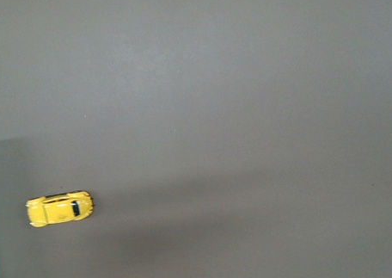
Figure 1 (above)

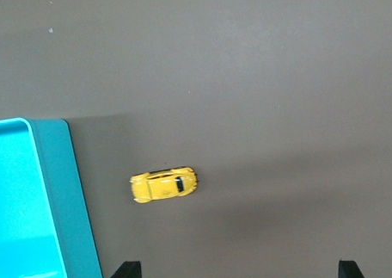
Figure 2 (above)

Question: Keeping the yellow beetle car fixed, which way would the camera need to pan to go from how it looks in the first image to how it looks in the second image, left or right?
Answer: Left

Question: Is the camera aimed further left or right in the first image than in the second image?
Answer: Right

